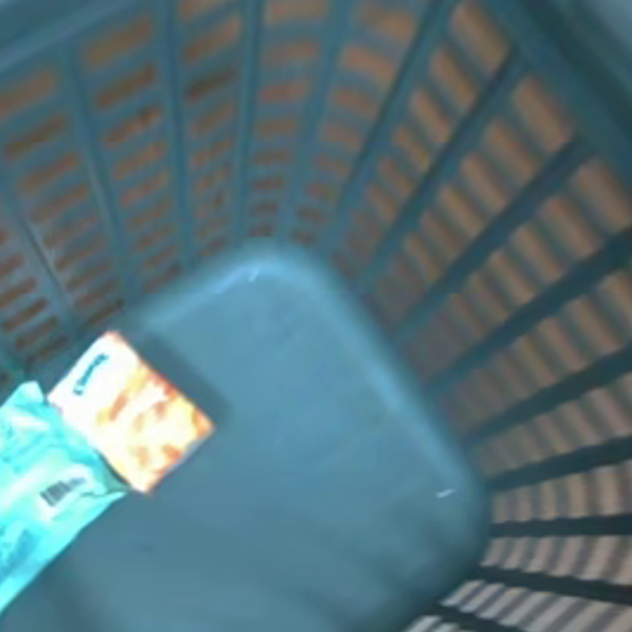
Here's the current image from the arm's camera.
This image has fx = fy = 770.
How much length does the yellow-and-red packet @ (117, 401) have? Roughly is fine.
Approximately 0.08 m.

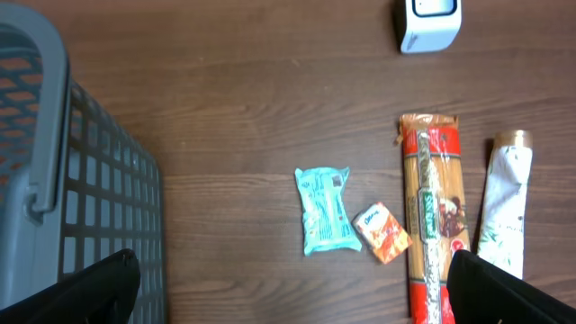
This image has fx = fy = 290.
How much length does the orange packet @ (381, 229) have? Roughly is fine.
Approximately 0.07 m.

